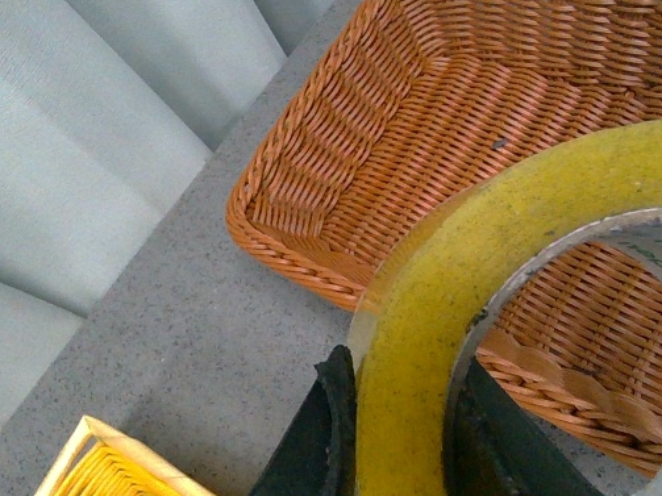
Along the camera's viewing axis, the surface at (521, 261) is 0.083 meters out.
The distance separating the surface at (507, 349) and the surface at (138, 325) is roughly 0.263 meters.
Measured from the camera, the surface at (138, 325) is 0.382 meters away.
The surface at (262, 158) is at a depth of 0.323 meters.
